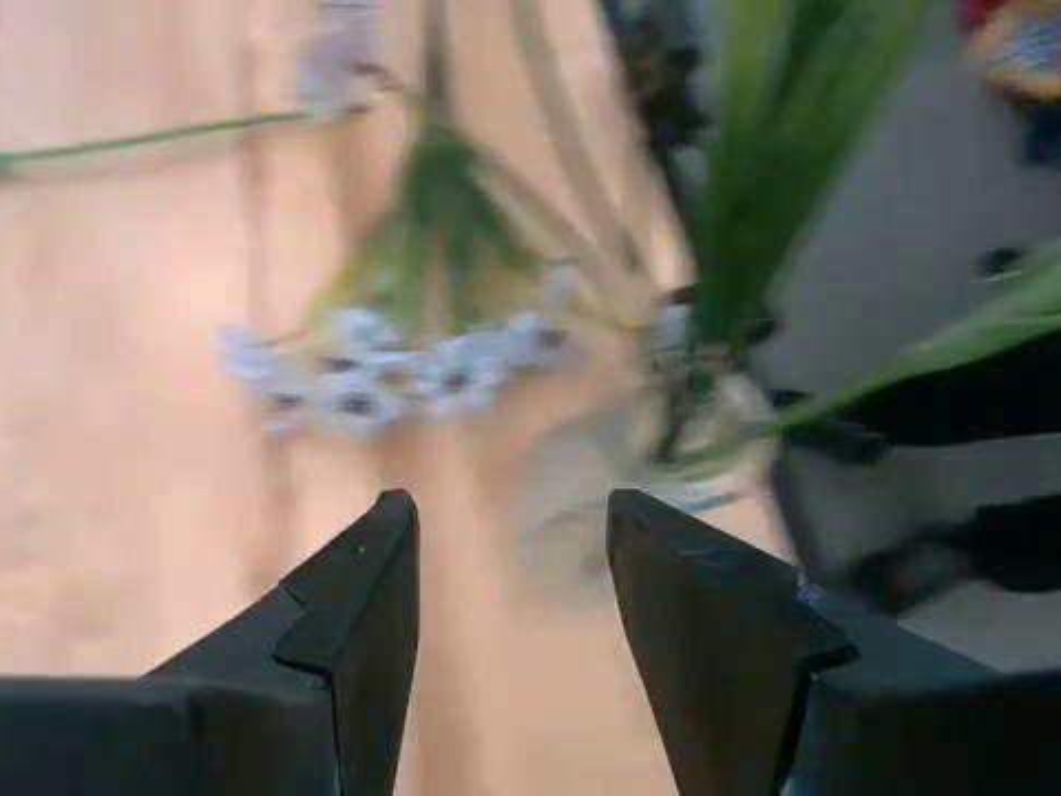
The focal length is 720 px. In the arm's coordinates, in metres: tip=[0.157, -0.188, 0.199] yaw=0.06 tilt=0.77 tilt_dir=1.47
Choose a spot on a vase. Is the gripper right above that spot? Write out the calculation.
Vase: pixel (586, 461)
Going straight down, the gripper lands at: (395, 651)
Offset right in the image: about 0.089 m
Offset up in the image: about 0.088 m
Image right, in the arm's axes = (cos(yaw), sin(yaw)) = (cos(0.06), sin(0.06)) = (0.998, 0.060)
Image up, in the arm's axes = (-sin(yaw), cos(yaw)) = (-0.060, 0.998)
Move = offset right * image right + offset up * image up = 0.089 * (0.998, 0.060) + 0.088 * (-0.060, 0.998) = (0.084, 0.093) m
Target = tip + move = (0.157, -0.188) + (0.084, 0.093) = (0.241, -0.095) m
Length of the move = sqrt(0.084^2 + 0.093^2) = 0.125 m
Lined up (within 0.02 m)? 0.125 >= 0.02, so no
